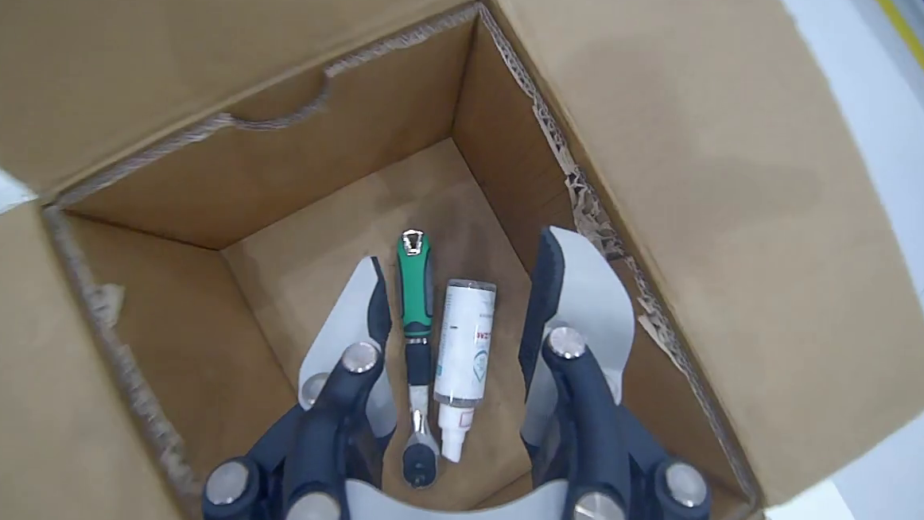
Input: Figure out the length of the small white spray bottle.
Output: I'd say 136 mm.
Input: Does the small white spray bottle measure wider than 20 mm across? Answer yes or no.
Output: Yes
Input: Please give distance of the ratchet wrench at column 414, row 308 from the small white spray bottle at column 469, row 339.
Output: My estimate is 51 mm.
